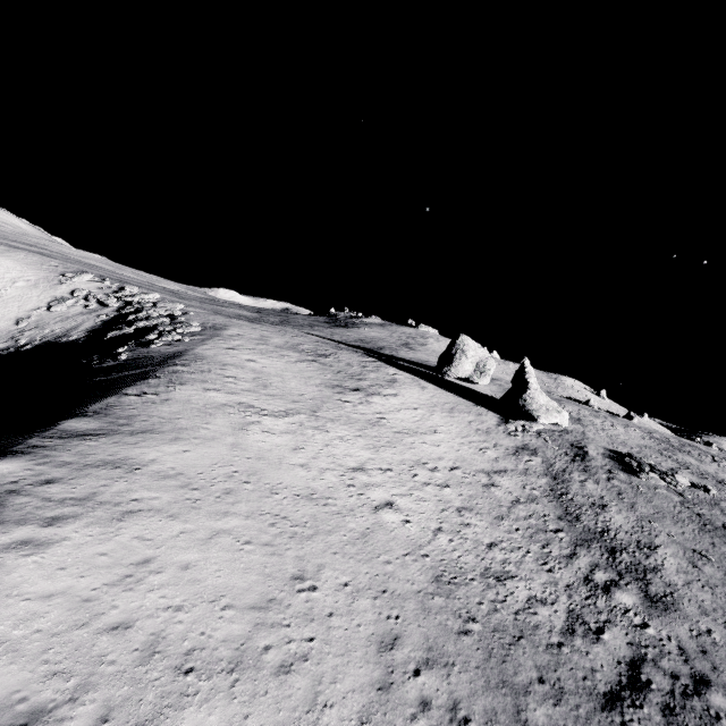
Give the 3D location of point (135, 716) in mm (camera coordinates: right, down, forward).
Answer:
(-4633, 7198, 7395)

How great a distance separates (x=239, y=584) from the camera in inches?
450

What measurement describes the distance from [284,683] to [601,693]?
11.1m

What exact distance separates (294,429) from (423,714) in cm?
1554

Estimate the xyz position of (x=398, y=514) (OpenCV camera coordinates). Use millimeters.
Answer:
(1858, 7874, 18875)

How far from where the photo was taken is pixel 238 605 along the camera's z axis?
10742 mm

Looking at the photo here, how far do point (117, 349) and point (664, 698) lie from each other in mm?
37121

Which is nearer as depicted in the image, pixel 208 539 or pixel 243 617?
pixel 243 617

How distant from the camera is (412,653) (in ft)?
37.8

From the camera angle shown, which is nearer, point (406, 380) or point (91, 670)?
point (91, 670)

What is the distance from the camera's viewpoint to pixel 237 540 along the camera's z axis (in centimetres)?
1316

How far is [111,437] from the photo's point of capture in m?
15.9

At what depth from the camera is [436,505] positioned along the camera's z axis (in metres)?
20.9

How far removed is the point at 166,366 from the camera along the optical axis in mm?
25719

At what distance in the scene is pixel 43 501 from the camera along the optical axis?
1141cm

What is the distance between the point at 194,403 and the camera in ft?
70.1

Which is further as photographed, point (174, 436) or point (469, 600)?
point (174, 436)

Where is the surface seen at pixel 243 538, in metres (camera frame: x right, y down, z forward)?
(-4.41, 6.46, 13.38)

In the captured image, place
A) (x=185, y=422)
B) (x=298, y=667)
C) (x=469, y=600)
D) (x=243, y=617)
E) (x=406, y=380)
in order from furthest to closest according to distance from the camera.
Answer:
1. (x=406, y=380)
2. (x=185, y=422)
3. (x=469, y=600)
4. (x=243, y=617)
5. (x=298, y=667)

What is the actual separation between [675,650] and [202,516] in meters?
20.1

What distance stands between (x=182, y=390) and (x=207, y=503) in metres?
10.4

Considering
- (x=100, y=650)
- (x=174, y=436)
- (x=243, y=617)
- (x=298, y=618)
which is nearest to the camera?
(x=100, y=650)

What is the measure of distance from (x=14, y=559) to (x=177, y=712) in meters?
5.77
